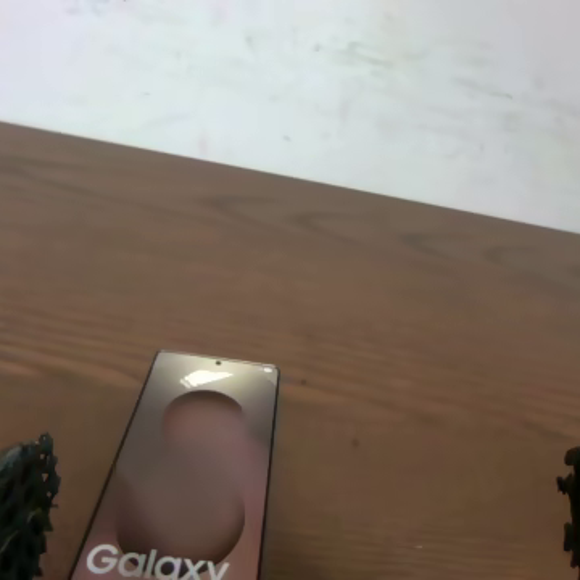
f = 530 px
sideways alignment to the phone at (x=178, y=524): left 7 cm
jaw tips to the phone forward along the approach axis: 10 cm
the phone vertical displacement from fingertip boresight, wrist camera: down 13 cm
